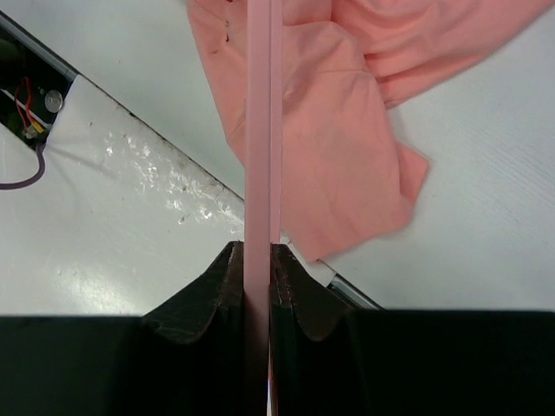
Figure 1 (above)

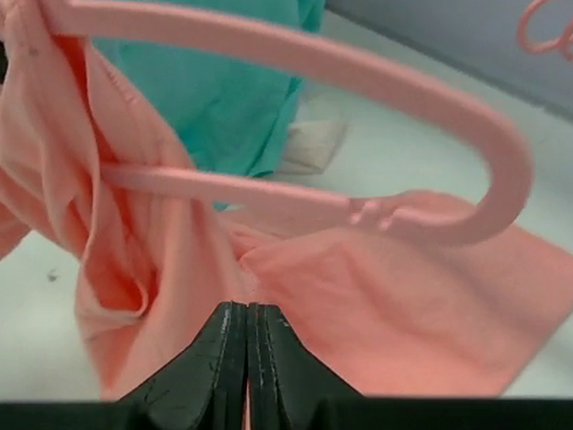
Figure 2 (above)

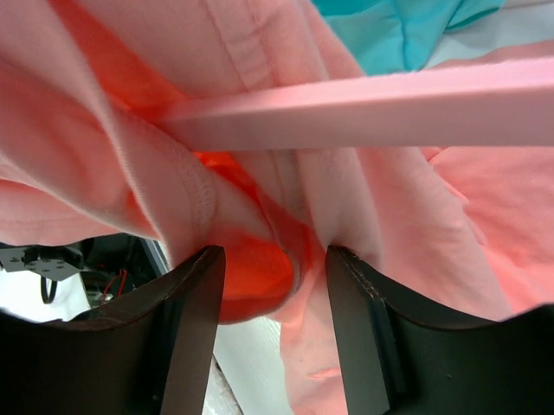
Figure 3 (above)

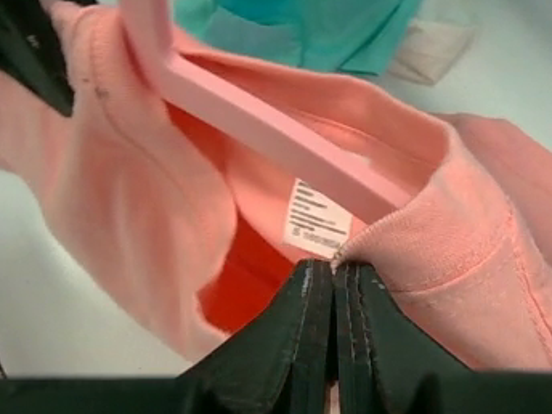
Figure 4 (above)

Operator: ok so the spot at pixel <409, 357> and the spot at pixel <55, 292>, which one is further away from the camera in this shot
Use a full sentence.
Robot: Of the spot at pixel <409, 357> and the spot at pixel <55, 292>, the one with the larger depth is the spot at pixel <55, 292>.
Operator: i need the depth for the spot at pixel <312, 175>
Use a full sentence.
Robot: The spot at pixel <312, 175> lies at roughly 17.2 centimetres from the camera.
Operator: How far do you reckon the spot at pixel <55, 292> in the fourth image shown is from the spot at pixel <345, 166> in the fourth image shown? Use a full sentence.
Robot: The segment joining the spot at pixel <55, 292> in the fourth image shown and the spot at pixel <345, 166> in the fourth image shown has a length of 43.3 centimetres.
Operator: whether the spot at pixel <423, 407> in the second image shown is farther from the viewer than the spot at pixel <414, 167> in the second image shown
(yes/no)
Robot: No.
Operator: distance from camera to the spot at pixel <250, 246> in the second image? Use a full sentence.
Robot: The photo places the spot at pixel <250, 246> in the second image at a depth of 56.3 centimetres.
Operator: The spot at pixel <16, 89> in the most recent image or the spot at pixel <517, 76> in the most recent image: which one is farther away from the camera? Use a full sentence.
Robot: Comparing the spot at pixel <517, 76> in the most recent image and the spot at pixel <16, 89> in the most recent image, the more distant object is the spot at pixel <517, 76> in the most recent image.
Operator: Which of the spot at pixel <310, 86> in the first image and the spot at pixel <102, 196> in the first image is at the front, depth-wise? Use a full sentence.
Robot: Comparing the spot at pixel <310, 86> in the first image and the spot at pixel <102, 196> in the first image, the smaller distance from the camera belongs to the spot at pixel <310, 86> in the first image.
